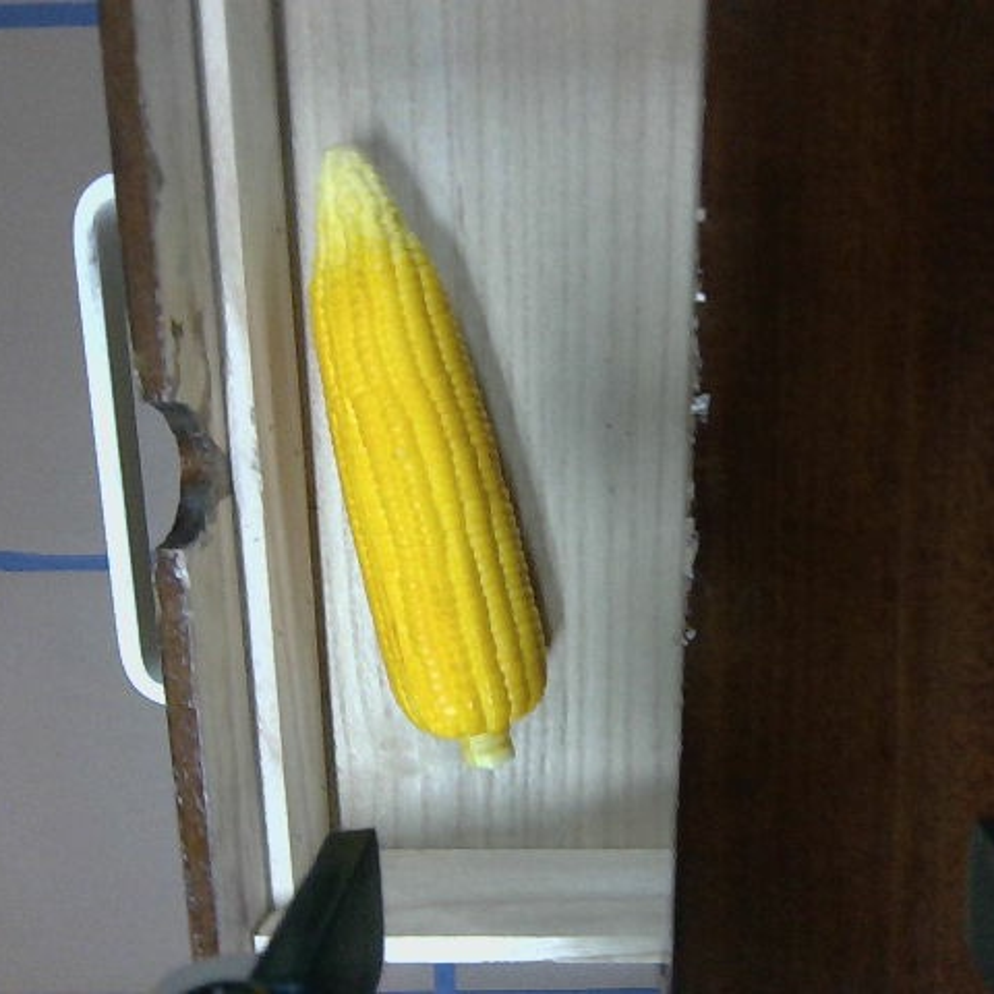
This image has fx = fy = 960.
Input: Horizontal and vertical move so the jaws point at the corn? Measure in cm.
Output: 6.0 centimetres left / 3.9 centimetres up
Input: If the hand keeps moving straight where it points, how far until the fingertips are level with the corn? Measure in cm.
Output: 12.6 centimetres
